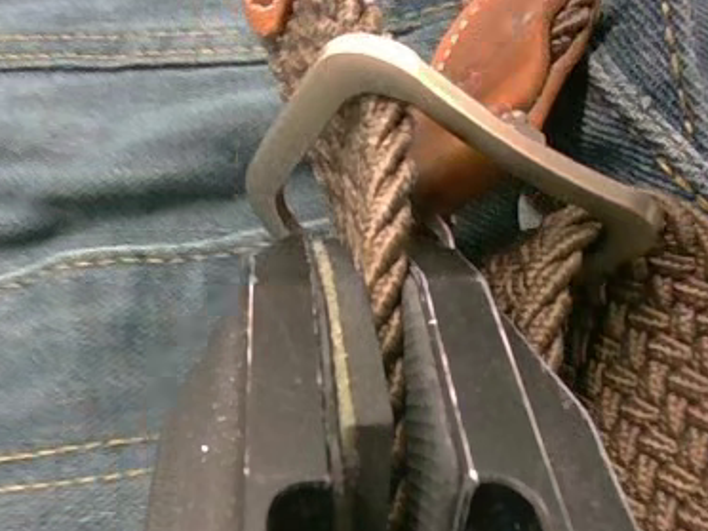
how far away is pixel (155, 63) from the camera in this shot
17.5cm
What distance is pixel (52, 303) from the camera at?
14.1cm
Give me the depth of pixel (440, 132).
8.6cm
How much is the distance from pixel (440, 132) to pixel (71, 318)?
8.6cm
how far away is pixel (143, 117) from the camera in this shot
16.5cm
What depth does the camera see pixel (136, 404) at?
13.0cm
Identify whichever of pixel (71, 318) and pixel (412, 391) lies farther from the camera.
Pixel (71, 318)
